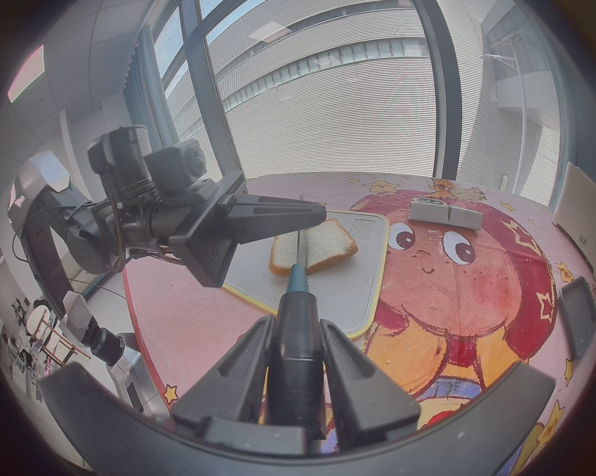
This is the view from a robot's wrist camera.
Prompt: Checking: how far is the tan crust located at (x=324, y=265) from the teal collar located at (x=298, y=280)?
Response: About 3.3 in.

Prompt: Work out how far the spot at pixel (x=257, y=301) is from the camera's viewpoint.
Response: About 6.2 in.

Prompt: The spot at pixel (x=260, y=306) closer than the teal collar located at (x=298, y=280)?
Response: No.

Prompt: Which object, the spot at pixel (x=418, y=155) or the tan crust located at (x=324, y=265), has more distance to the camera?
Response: The spot at pixel (x=418, y=155).

